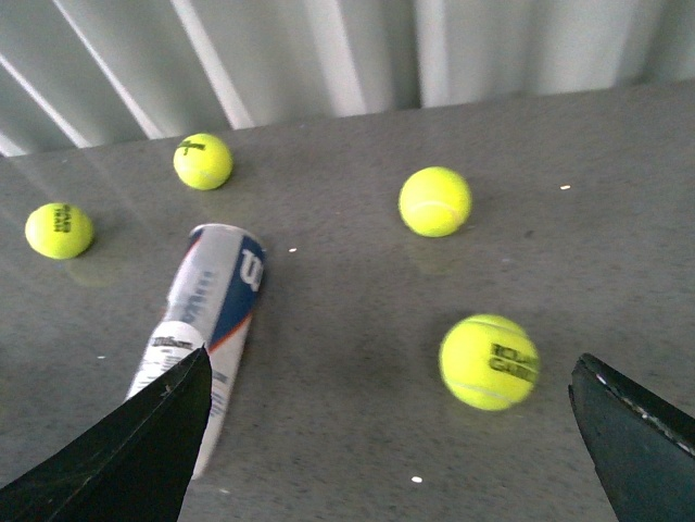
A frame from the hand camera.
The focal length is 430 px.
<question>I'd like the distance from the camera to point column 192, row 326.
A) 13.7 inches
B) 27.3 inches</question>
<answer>A) 13.7 inches</answer>
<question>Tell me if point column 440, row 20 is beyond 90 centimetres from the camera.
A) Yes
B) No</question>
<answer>B) No</answer>
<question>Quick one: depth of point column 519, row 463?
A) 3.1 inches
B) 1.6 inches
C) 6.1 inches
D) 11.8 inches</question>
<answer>D) 11.8 inches</answer>
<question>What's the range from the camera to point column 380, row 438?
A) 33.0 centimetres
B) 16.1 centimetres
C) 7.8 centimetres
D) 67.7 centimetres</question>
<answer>A) 33.0 centimetres</answer>
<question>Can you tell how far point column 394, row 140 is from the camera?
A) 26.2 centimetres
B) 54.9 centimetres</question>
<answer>B) 54.9 centimetres</answer>
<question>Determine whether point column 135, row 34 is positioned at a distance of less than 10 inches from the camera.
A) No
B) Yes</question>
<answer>A) No</answer>
